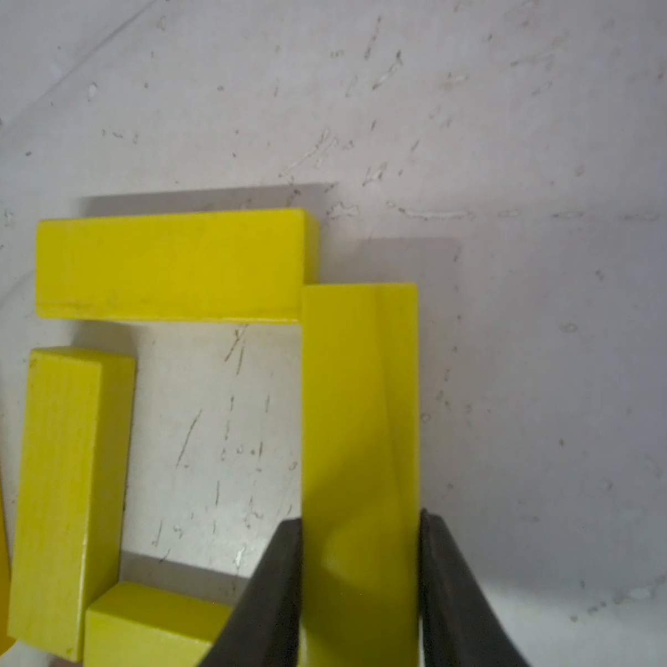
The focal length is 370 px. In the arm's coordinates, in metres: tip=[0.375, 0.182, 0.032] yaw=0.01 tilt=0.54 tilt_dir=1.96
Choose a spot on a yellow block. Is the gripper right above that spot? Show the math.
Yellow block: pixel (358, 404)
Going straight down, the gripper lands at: (359, 542)
Offset right in the image ≈ 0.001 m
Offset up in the image ≈ 0.034 m
Image right, in the arm's axes = (cos(yaw), sin(yaw)) = (cos(0.01), sin(0.01)) = (1.000, 0.010)
Image up, in the arm's axes = (-sin(yaw), cos(yaw)) = (-0.010, 1.000)
Move = offset right * image right + offset up * image up = 0.001 * (1.000, 0.010) + 0.034 * (-0.010, 1.000) = (0.001, 0.034) m
New position = tip + move = (0.375, 0.182) + (0.001, 0.034) = (0.376, 0.216) m
Distance to move = sqrt(0.001^2 + 0.034^2) = 0.034 m
Lined up (within 0.02 m)? 0.034 >= 0.02, so no
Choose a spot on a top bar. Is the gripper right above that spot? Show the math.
Top bar: pixel (170, 265)
Going straight down, the gripper lands at: (359, 542)
Offset right in the image ≈ -0.055 m
Offset up in the image ≈ 0.068 m
Image right, in the arm's axes = (cos(yaw), sin(yaw)) = (cos(0.01), sin(0.01)) = (1.000, 0.010)
Image up, in the arm's axes = (-sin(yaw), cos(yaw)) = (-0.010, 1.000)
Move = offset right * image right + offset up * image up = -0.055 * (1.000, 0.010) + 0.068 * (-0.010, 1.000) = (-0.056, 0.067) m
New position = tip + move = (0.375, 0.182) + (-0.056, 0.067) = (0.319, 0.249) m
Distance to move = sqrt((-0.056)^2 + 0.067^2) = 0.087 m
Lined up (within 0.02 m)? 0.087 >= 0.02, so no
